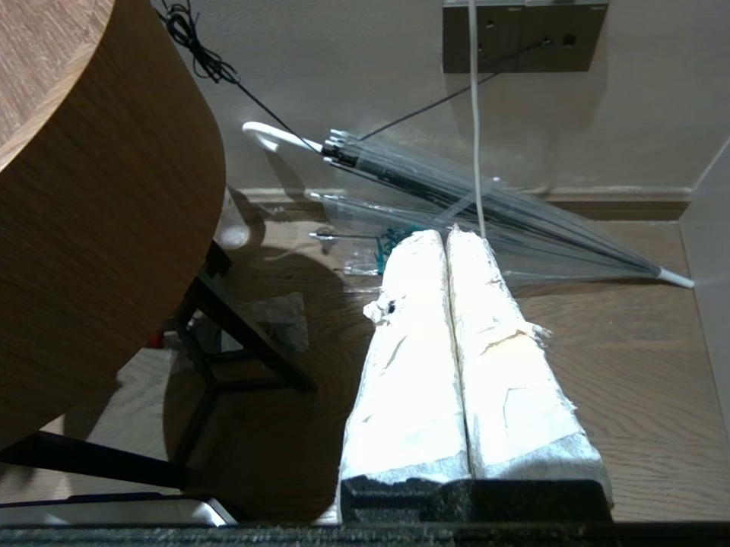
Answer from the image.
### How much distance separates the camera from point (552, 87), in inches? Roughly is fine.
24 in.

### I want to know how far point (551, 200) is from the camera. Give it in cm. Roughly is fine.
82 cm.

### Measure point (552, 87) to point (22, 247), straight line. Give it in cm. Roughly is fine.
59 cm.

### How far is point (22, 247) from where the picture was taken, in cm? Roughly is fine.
25 cm.

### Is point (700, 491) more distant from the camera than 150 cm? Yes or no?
No.

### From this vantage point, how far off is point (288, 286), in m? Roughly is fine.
0.87 m.

